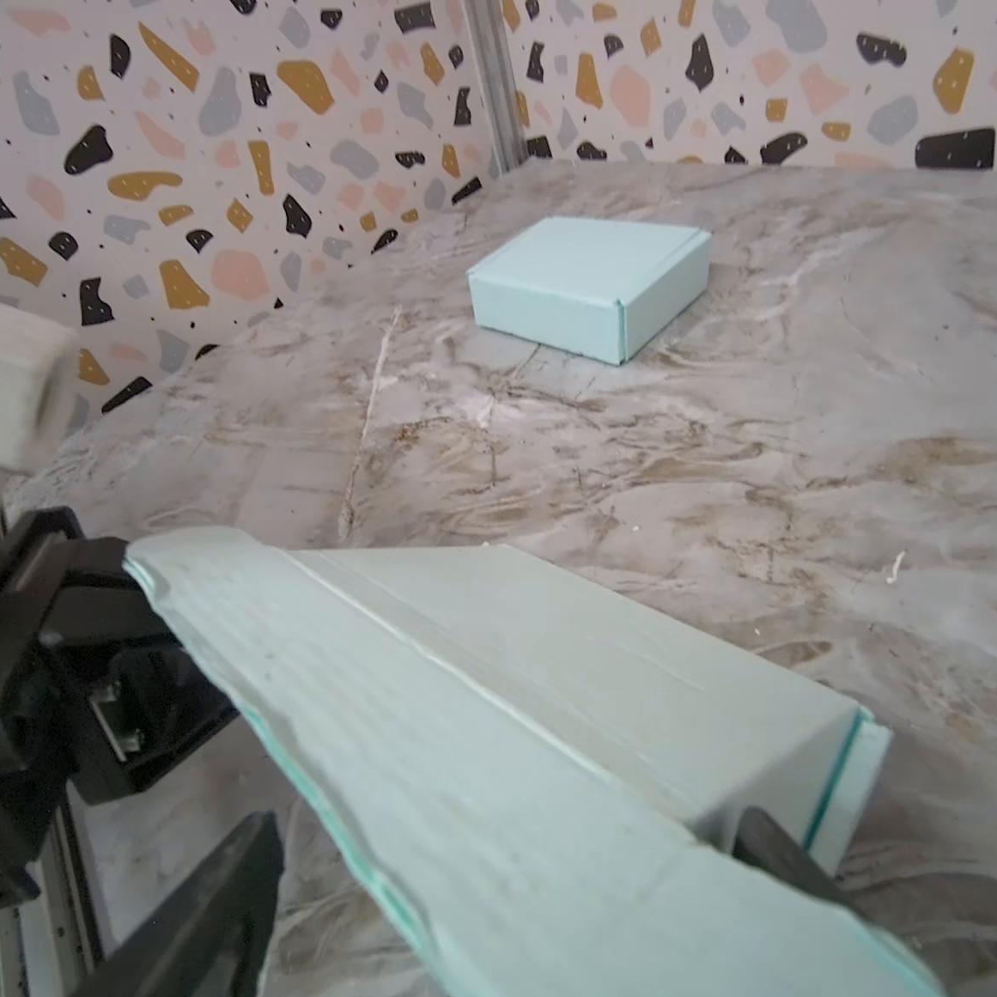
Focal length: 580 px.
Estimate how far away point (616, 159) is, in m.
0.718
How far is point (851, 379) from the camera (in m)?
0.327
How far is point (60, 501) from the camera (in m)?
0.463
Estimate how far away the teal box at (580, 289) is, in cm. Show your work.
True span ≈ 17.0 cm
Edge pixels: (469, 281), (695, 298)
Span in pixels = √((695 − 469)² + (298 − 281)²) = 227 px
Depth = focal length × true span ÷ span in pixels = 580 × 17.0 ÷ 227 = 43.4 cm
